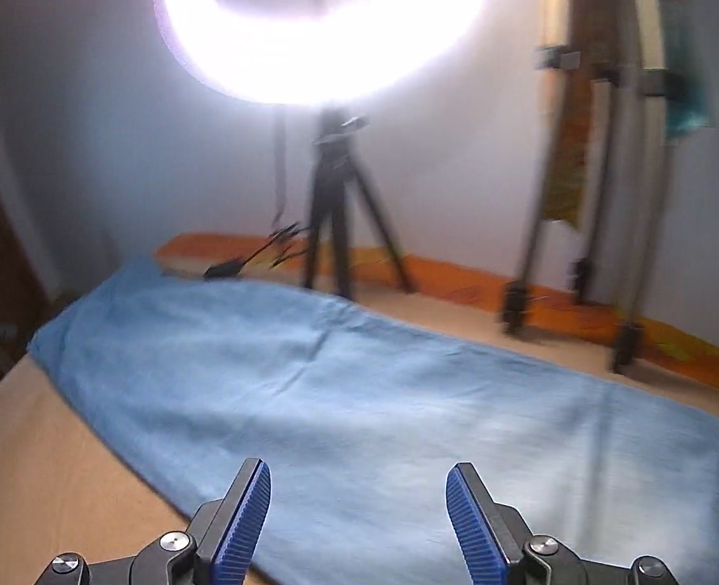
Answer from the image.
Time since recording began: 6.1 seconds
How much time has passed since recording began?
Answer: 6.1 seconds
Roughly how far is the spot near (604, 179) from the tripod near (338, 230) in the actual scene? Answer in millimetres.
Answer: 266
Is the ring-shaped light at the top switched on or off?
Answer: switched on
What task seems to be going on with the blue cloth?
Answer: spreading or folding the cloth
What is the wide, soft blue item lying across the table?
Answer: cloth
